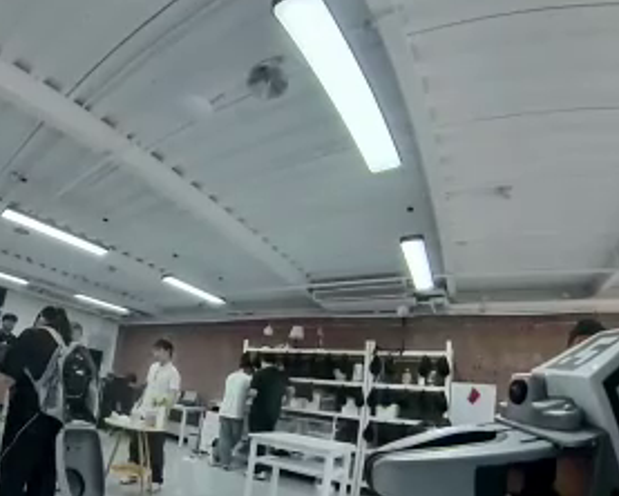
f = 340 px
At what distance from the camera does point (186,204) appear? Report lengths in feet. 9.6
So how far away from us is point (126,128) in this picture? Report lengths in feet. 7.6
does point (21,103) sit closer to the lens than point (170,157) does
(yes/no) Yes.
Please tell me the depth of point (126,320) as seen from the camera. Report lengths in feet. 16.6
Which is the more faraway one, point (1,385) or point (23,157)? point (23,157)
distance from point (126,128) to point (170,157)? Report lengths in feet. 1.4
How far from point (1,385) is point (126,320)? Report lengths in feet. 14.4
